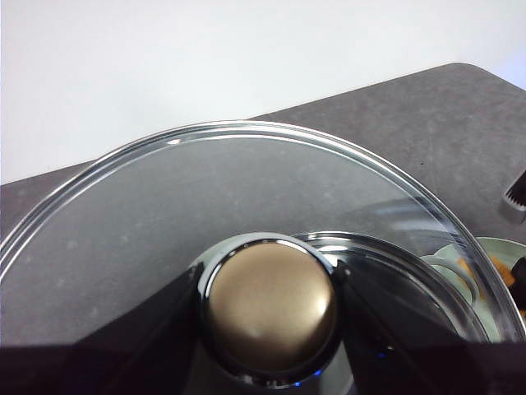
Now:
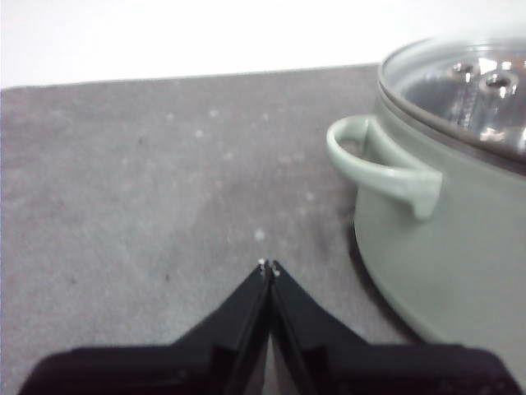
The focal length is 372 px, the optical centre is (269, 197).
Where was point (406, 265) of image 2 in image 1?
out of view
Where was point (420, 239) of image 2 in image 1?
out of view
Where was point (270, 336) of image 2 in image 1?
on the gripper
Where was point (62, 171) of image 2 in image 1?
out of view
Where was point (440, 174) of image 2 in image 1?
out of view
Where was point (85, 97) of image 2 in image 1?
out of view
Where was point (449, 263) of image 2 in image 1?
out of view
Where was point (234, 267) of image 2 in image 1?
out of view
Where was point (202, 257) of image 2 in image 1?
out of view
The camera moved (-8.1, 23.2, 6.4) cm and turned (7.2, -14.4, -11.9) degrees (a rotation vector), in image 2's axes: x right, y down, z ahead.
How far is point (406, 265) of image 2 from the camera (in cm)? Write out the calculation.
Match in image 1: out of view, so can't triangulate
Depth ≈ 21.8 cm
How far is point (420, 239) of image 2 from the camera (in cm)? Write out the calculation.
Match in image 1: out of view, so can't triangulate
Depth ≈ 20.1 cm
